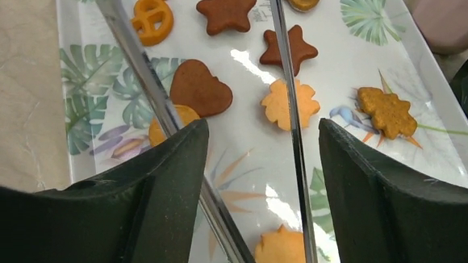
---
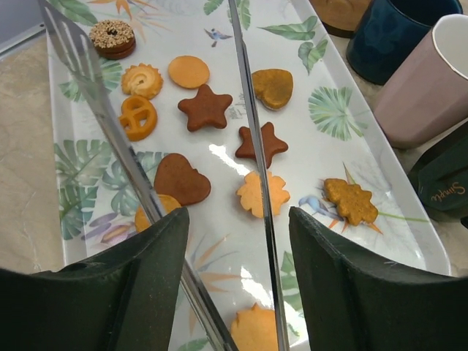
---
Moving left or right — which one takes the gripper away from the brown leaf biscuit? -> left
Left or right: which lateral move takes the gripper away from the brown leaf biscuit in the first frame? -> left
